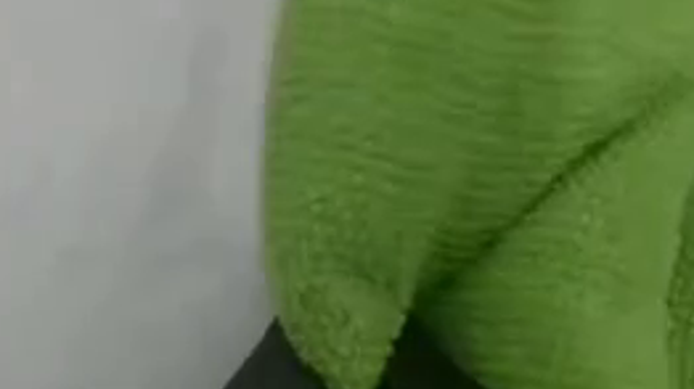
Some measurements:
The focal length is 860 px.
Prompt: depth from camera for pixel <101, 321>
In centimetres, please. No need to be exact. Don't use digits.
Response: Eleven centimetres.

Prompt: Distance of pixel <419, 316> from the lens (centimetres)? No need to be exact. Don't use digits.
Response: Eleven centimetres.

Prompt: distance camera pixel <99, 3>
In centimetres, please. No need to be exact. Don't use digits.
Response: Twelve centimetres.

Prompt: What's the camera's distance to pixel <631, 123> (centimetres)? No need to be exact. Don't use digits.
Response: Eleven centimetres.

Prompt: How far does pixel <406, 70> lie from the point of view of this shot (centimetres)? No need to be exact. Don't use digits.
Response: Ten centimetres.

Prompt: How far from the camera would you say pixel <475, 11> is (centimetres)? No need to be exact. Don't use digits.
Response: Ten centimetres.

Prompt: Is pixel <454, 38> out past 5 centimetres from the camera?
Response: Yes.

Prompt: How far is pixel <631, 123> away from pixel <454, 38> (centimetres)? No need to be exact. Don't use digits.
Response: Three centimetres.

